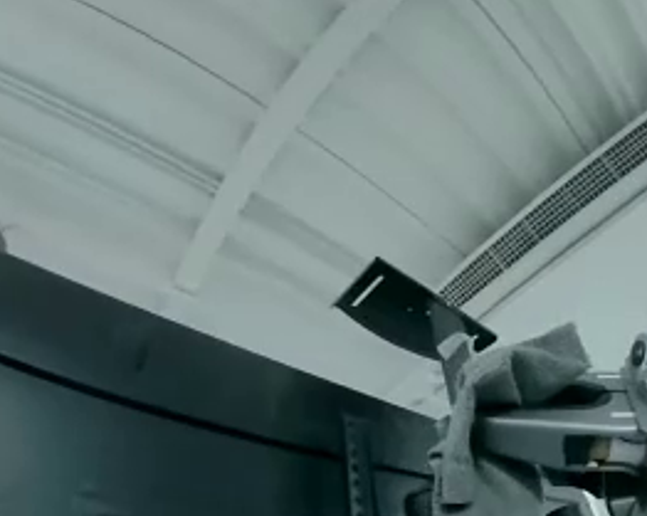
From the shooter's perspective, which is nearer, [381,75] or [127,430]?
[127,430]

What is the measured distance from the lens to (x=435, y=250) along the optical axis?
179.0 cm

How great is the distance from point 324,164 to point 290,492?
4.641 ft

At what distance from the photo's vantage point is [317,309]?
2014 mm

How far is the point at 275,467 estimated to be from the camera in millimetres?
300

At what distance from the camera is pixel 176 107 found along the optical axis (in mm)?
1465

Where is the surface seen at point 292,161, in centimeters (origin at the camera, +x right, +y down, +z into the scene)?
(-12.4, -37.2, 158.2)

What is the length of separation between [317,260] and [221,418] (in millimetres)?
1531

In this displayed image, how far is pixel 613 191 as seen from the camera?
1.195 meters

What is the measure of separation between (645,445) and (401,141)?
1.494 meters

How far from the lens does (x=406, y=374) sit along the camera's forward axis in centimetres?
204.9

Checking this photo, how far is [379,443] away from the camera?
1.287 ft

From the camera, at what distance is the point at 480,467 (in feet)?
0.586

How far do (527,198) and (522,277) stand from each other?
0.376 m

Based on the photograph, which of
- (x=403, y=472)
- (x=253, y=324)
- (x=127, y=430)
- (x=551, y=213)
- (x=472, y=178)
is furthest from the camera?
(x=253, y=324)

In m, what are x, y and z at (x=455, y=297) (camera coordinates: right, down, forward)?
(0.566, 0.154, 1.589)

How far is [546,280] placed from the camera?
1.465 m

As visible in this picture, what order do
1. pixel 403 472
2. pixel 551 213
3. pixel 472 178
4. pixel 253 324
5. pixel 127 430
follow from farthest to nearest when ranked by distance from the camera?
1. pixel 253 324
2. pixel 472 178
3. pixel 551 213
4. pixel 403 472
5. pixel 127 430

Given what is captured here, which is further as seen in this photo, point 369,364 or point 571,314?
point 369,364

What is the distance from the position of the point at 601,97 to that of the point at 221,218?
1565mm

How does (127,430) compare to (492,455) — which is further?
(127,430)

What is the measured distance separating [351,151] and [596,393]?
144.9 centimetres

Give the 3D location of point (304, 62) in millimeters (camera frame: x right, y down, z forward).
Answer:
(-82, -608, 1242)
